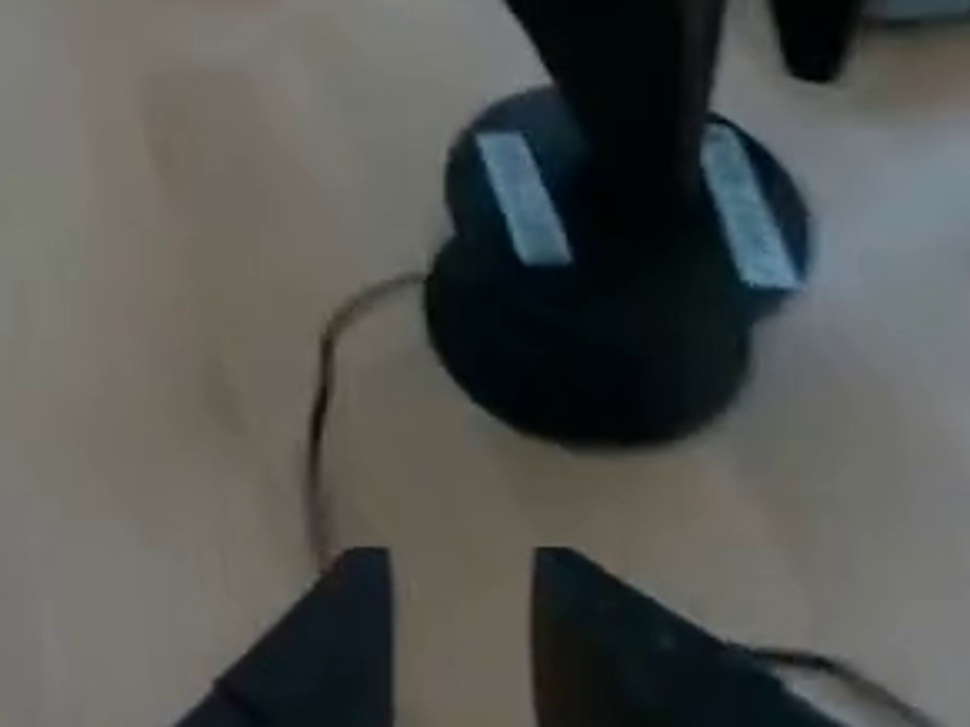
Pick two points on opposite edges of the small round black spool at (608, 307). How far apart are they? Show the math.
Physical span ≈ 6.5 cm
Opposite edges: (452, 209), (739, 390)
Apparent span = √((739 - 452)² + (390 - 209)²) = 339 px
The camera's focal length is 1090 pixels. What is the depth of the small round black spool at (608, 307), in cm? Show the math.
Distance = focal length × physical span / apparent span = 1090 × 6.5 / 339 = 20.9 cm
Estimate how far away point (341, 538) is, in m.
0.194
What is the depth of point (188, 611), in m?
0.184
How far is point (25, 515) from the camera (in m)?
0.192
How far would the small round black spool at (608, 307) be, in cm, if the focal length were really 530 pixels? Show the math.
Distance = focal length × physical span / apparent span = 530 × 6.5 / 339 = 10.2 cm
